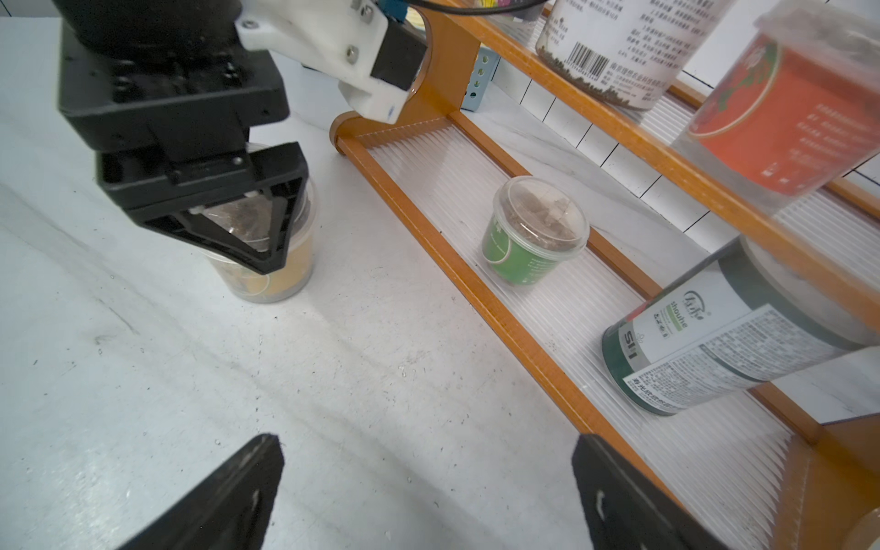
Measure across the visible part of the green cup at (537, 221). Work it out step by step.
Actual size ≈ 8.5 cm
Endpoints: (484, 257), (570, 199)
Apparent size = √((570 - 484)² + (257 - 199)²) = 104 px
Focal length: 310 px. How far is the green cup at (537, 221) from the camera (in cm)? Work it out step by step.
Depth = focal length · actual size / apparent size = 310 · 8.5 / 104 = 25.3 cm
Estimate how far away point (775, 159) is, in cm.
14.3
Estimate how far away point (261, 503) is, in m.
0.09
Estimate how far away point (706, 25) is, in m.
0.15
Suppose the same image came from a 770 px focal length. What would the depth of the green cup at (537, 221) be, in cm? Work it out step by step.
Depth = focal length · actual size / apparent size = 770 · 8.5 / 104 = 62.9 cm
